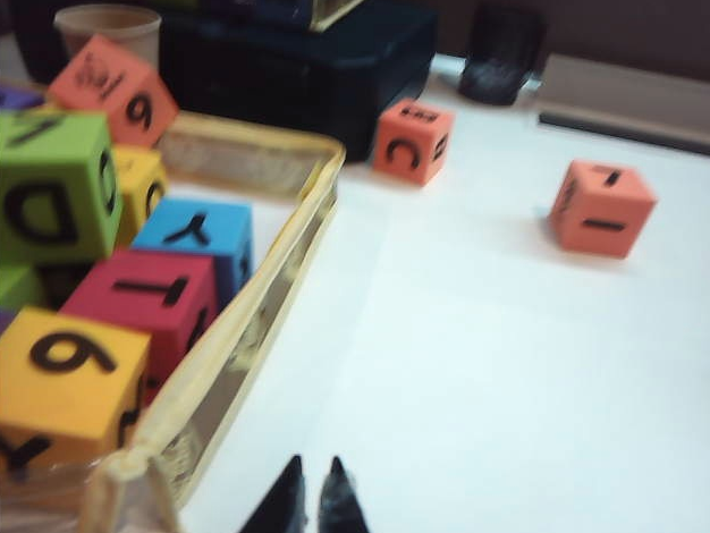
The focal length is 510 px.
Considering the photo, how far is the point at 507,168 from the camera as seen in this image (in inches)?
19.42

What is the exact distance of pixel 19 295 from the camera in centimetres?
23.6

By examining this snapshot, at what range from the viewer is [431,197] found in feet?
1.418

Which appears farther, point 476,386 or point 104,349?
point 476,386

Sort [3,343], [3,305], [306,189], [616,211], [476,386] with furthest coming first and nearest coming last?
[616,211] → [306,189] → [476,386] → [3,305] → [3,343]

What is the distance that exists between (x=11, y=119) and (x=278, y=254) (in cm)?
14.1

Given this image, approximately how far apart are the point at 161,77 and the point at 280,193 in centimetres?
16.4

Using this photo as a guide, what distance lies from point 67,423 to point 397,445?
137mm

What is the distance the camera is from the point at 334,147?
0.374 m

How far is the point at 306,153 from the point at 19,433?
0.259 metres

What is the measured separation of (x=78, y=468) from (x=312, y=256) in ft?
0.640

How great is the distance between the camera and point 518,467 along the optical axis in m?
0.237

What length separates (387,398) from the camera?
0.261 metres

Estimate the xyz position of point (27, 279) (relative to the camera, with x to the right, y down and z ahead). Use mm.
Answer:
(-151, 6, 242)

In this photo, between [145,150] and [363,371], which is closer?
[363,371]

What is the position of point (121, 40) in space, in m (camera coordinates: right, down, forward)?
(-0.173, -0.168, 0.389)

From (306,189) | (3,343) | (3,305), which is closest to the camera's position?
(3,343)

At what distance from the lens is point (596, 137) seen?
58.1 centimetres

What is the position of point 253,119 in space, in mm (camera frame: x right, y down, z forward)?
(-88, -128, 451)

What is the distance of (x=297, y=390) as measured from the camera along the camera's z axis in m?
0.260

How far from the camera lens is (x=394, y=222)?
1.295 ft

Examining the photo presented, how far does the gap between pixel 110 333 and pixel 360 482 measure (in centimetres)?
12.1
